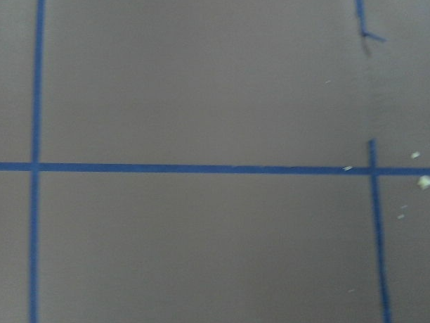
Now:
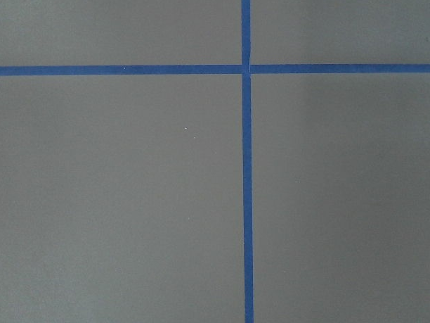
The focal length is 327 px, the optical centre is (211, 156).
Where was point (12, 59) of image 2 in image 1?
out of view
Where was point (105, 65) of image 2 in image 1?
out of view
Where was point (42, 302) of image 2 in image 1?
out of view
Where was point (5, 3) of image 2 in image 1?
out of view
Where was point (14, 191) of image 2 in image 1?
out of view
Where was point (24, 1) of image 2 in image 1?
out of view
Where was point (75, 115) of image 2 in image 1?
out of view
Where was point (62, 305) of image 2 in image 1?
out of view
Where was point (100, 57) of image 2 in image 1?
out of view
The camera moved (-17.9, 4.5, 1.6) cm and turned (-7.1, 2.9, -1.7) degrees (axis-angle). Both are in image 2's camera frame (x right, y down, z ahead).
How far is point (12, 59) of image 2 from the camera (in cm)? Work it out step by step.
Match in image 1: out of view, so can't triangulate
Estimated depth ~ 34.6 cm
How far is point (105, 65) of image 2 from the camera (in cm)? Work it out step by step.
Match in image 1: out of view, so can't triangulate
Estimated depth ~ 34.9 cm
